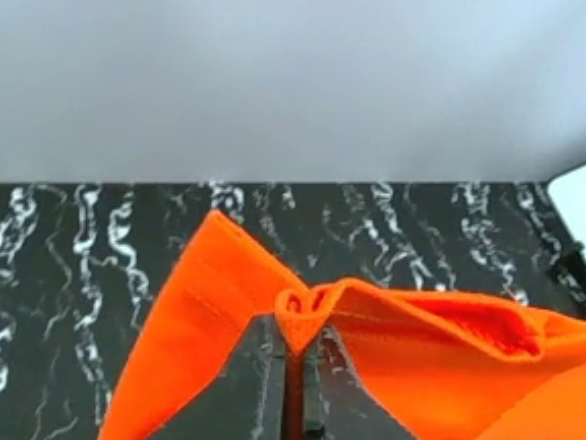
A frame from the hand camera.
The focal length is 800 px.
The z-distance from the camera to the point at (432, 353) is seven inches.
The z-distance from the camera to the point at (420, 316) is seven inches.
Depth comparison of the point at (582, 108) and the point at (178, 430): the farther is the point at (582, 108).
